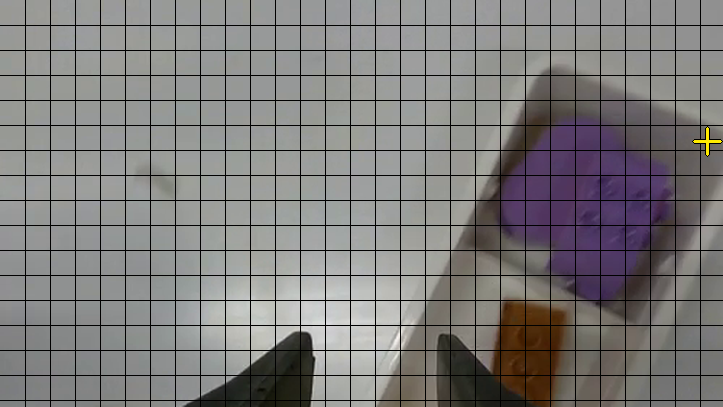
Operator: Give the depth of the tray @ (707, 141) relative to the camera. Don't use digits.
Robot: two hundred thirty-seven millimetres
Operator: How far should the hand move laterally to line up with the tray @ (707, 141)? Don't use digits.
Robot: right: one hundred thirty-seven millimetres
